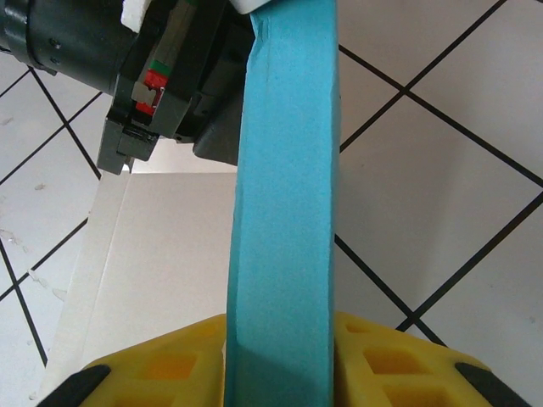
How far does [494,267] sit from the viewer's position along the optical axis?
0.172 m

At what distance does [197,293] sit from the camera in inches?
8.36

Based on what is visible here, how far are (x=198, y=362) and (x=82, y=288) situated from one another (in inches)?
8.33

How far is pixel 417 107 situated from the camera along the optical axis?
0.212m

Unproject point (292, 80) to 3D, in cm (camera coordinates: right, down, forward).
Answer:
(0.5, -3.0, 7.9)

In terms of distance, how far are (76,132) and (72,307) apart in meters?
0.150

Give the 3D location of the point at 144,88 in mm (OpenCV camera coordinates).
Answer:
(-41, -39, 109)

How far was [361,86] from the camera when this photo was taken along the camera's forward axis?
0.227 meters

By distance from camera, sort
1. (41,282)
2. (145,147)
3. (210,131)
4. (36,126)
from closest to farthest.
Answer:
(145,147)
(210,131)
(41,282)
(36,126)

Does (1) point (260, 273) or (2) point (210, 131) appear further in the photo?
(2) point (210, 131)

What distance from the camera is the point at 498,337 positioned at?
16.2 cm

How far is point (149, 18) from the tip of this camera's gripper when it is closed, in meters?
0.107

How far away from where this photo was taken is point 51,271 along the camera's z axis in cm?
25.0

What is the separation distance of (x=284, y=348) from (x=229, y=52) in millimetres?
104

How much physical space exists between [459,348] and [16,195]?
345 millimetres

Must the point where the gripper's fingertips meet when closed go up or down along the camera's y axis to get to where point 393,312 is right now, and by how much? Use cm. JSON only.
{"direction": "down", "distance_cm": 2.2}

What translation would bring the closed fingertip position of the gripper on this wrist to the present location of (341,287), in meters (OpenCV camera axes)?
(0.038, 0.011, 0.097)

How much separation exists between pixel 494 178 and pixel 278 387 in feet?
0.590

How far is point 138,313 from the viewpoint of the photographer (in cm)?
21.9

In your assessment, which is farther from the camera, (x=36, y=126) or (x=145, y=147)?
(x=36, y=126)

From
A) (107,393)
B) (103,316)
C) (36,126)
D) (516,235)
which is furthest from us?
(36,126)

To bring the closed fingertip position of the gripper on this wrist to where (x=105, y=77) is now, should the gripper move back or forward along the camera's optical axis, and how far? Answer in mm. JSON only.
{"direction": "forward", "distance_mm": 30}

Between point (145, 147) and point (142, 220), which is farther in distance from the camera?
point (142, 220)

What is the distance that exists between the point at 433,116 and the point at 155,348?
0.204 meters

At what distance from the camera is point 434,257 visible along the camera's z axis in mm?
182

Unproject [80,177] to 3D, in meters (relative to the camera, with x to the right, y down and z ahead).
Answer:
(-0.157, -0.024, 0.273)

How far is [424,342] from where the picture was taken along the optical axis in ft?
0.232
